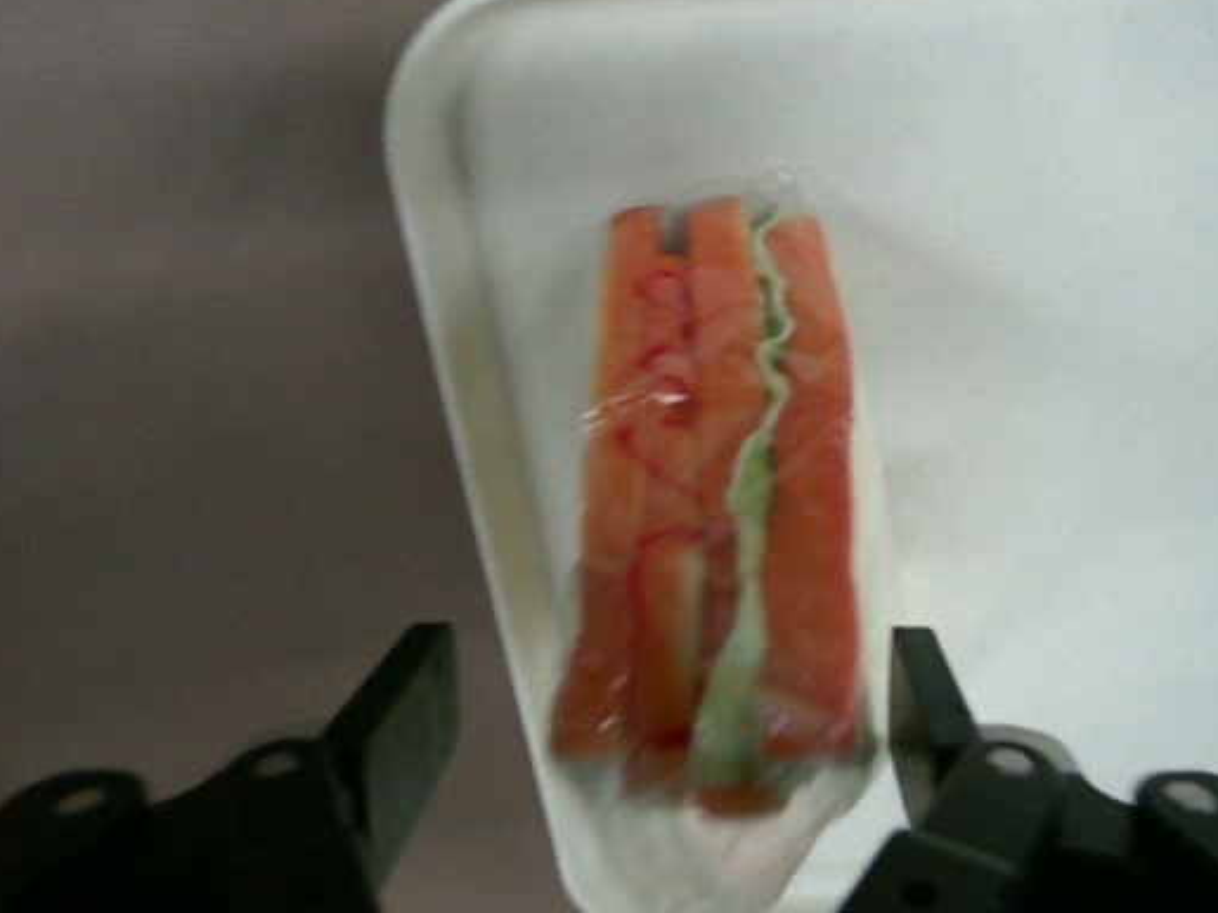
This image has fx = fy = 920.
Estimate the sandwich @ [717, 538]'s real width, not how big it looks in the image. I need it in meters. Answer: 0.04 m
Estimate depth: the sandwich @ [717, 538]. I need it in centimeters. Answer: 14 cm
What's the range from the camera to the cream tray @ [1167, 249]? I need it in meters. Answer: 0.20 m
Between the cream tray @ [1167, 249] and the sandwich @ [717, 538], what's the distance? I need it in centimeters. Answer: 13 cm
